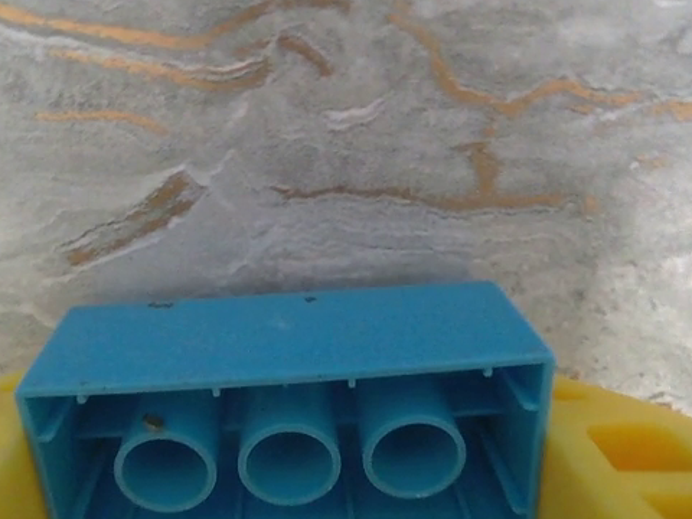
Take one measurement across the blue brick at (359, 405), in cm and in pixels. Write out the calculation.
Real size ~ 6.4 cm
Endpoints: (19, 405), (547, 405)
Size in pixels = 547 - 19 = 528 px
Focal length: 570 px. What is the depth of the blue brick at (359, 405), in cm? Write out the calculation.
Distance from the camera = focal length * real size / size in pixels = 570 * 6.4 / 528 = 6.9 cm
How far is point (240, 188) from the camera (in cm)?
8.3
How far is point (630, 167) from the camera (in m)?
0.083
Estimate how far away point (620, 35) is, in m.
0.077
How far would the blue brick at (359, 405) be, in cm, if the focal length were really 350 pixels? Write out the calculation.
Distance from the camera = focal length * real size / size in pixels = 350 * 6.4 / 528 = 4.2 cm
